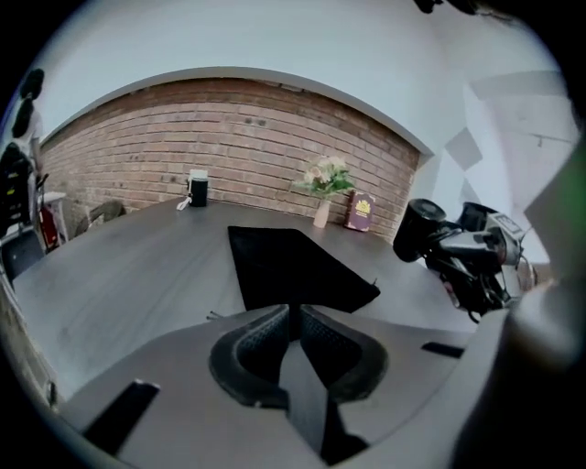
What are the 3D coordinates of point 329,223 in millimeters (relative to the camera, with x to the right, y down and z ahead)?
(196, -64, 774)

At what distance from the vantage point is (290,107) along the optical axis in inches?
22.46

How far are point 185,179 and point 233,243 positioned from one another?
0.645 metres

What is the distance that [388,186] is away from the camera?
79.6 centimetres

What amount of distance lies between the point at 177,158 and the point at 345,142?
95.4 cm

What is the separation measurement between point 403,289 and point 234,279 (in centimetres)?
40.6

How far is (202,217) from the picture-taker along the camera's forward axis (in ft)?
1.443

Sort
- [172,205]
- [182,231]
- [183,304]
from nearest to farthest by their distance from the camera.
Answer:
1. [183,304]
2. [182,231]
3. [172,205]

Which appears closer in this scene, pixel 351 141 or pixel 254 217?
pixel 254 217

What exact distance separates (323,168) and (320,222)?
25.2 centimetres

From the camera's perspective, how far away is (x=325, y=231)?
2.032 feet

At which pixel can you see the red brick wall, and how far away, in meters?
(256, 136), 0.611 meters

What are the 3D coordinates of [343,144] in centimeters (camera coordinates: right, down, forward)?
(27.6, -51.3, 67.3)

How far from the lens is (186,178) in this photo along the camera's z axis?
624 mm

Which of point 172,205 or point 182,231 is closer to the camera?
point 182,231

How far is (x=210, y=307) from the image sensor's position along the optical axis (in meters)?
0.159

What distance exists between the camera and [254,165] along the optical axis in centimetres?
66.4

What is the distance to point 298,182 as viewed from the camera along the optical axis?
0.556 metres
